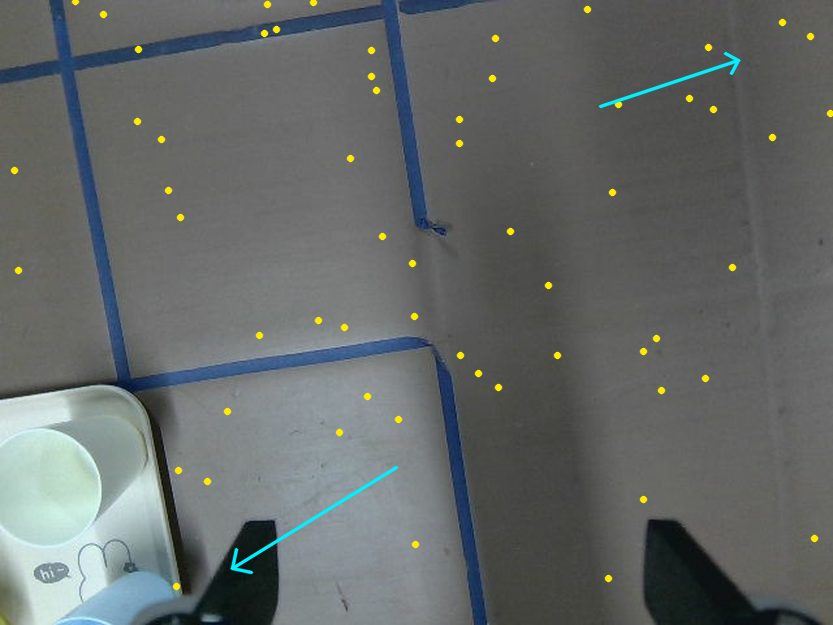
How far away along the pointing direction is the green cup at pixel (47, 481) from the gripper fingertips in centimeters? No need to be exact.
27 centimeters
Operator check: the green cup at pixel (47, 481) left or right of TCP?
left
